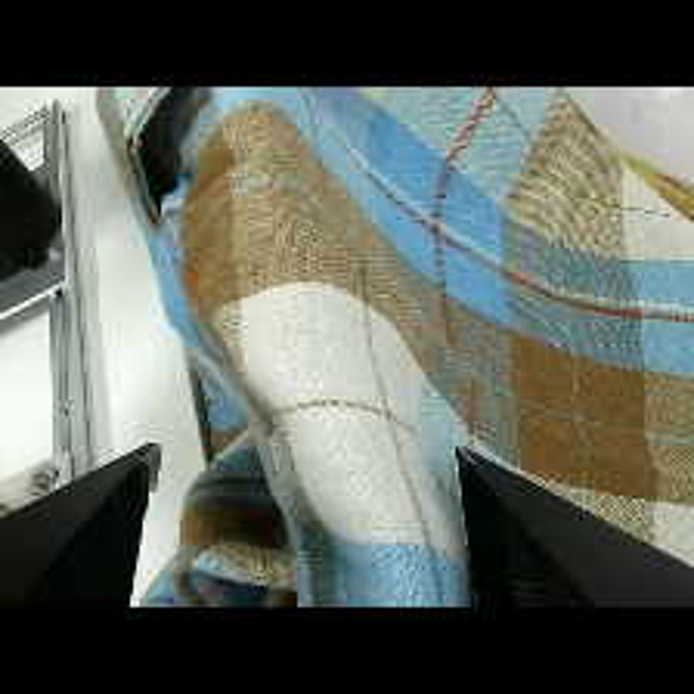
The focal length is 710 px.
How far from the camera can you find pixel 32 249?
0.591 m

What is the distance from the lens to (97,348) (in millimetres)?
536

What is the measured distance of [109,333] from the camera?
542mm

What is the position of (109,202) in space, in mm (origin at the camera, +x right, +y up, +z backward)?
(-174, 167, -649)

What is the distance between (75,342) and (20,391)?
0.057 m

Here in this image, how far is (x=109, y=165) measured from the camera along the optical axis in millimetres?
683

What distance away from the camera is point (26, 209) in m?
0.580

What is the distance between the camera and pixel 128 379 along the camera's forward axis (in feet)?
1.656

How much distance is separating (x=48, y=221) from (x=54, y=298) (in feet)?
0.237

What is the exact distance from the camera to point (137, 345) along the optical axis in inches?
20.54

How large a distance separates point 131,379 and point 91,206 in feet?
0.765

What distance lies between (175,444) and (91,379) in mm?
107

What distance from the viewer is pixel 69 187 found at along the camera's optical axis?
68.0 cm

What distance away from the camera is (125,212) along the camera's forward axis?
629mm

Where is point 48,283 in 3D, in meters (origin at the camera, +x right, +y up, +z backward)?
(-0.207, 0.084, -0.583)

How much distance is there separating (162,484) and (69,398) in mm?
124

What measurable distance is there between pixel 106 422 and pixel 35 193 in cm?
22.8

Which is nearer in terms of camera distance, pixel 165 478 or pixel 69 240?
pixel 165 478

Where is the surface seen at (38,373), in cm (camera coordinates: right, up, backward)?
(-20.1, 0.9, -54.5)
